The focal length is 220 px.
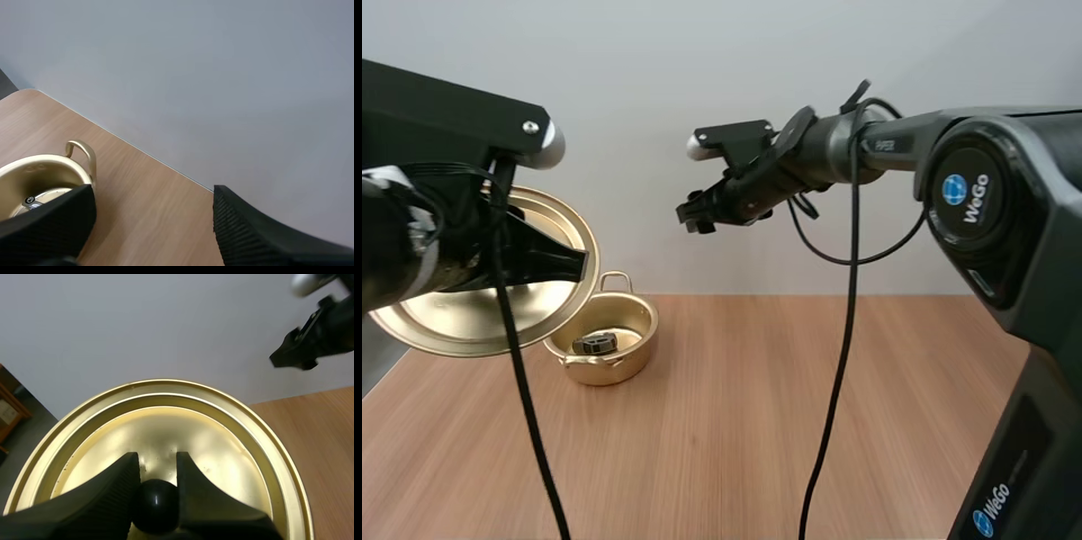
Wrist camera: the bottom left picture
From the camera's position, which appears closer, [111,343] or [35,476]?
[35,476]

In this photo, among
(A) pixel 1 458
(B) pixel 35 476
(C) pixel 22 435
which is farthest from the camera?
(C) pixel 22 435

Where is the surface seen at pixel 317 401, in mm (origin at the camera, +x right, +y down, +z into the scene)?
(328, -11, 512)

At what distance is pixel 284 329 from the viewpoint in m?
0.42

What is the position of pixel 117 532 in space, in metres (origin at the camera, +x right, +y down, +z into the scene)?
(-0.027, 0.054, 0.091)

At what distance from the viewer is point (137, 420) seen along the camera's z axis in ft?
0.51

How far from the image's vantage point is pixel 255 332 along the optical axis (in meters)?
0.43

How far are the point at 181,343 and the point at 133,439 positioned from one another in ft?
1.10

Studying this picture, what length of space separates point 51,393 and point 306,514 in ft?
1.94

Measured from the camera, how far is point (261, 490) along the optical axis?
13.0 cm

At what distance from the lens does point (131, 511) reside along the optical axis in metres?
0.11

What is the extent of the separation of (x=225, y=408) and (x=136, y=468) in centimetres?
7.0

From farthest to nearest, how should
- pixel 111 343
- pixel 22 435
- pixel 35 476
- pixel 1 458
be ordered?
pixel 22 435 → pixel 1 458 → pixel 111 343 → pixel 35 476

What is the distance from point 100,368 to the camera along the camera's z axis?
0.49 meters

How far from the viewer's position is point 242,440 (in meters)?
0.14

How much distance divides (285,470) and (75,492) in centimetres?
11.0

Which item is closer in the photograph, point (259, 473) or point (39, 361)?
point (259, 473)

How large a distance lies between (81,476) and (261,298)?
403 mm

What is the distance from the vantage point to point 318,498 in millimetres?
360

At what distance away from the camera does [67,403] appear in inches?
22.33

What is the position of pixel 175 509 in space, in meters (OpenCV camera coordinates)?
(-0.003, 0.053, 0.111)

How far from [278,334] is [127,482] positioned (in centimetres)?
43.7

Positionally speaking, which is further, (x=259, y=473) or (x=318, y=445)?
(x=318, y=445)
